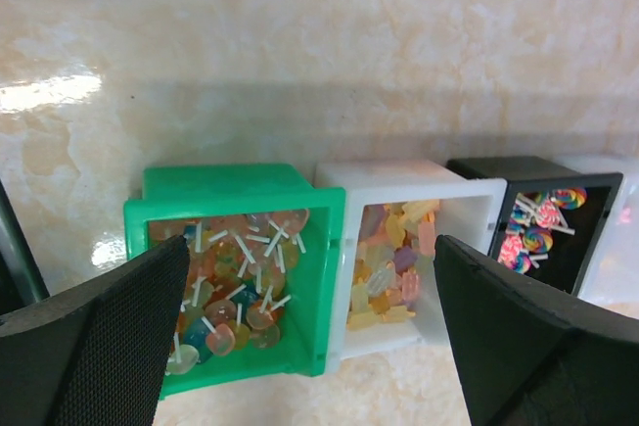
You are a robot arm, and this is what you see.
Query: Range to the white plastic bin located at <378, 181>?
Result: Approx. 26.9 cm.
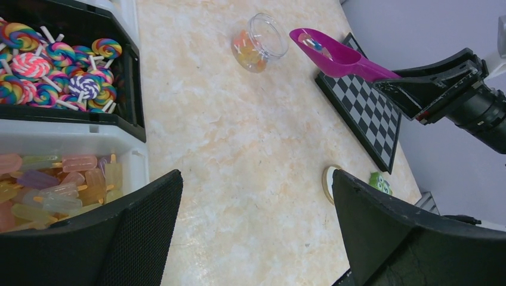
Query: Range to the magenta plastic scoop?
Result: Approx. 40.1 cm.
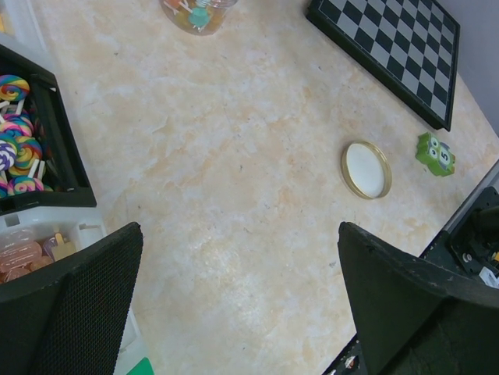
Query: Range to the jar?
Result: Approx. 38.4 cm.
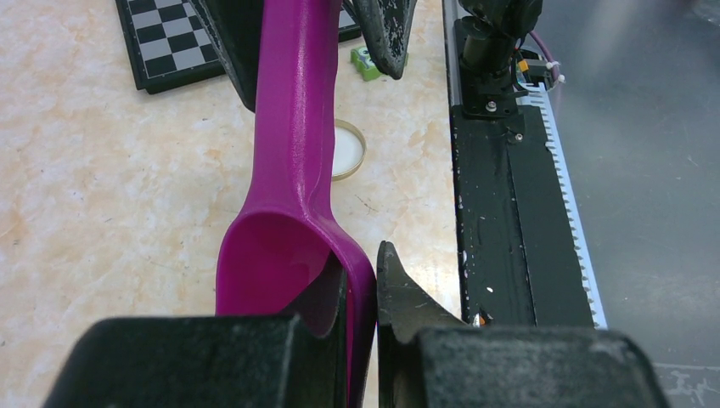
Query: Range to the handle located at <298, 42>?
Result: Approx. 11.8 cm.
